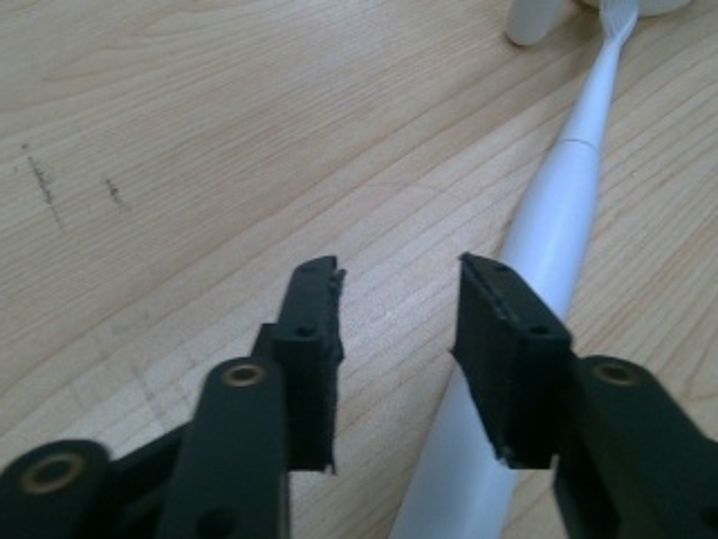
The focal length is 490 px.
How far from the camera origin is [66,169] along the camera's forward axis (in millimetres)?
178

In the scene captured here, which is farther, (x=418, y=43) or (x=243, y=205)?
(x=418, y=43)

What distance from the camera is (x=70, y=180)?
0.577 feet

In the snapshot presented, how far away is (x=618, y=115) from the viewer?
0.192 m

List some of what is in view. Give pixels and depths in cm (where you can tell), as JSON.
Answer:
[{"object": "mug", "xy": [532, 19]}, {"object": "toothbrush", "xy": [546, 236], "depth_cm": 15.5}]

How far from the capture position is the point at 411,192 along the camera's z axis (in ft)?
0.582

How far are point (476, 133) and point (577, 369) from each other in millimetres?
134

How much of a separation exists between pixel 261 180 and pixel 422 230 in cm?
6.1

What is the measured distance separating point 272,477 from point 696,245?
0.178 meters

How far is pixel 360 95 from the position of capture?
0.192 m

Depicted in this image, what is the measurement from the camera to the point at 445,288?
165 millimetres

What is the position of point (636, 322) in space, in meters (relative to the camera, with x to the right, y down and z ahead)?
(0.092, 0.017, 0.162)

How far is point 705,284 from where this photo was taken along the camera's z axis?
0.168m

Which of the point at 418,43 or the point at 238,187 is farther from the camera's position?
the point at 418,43

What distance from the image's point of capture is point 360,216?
0.173 metres

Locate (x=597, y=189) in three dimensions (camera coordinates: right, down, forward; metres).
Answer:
(0.082, -0.027, 0.169)

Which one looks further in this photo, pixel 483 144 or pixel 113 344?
pixel 483 144

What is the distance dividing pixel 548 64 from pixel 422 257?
0.102 metres
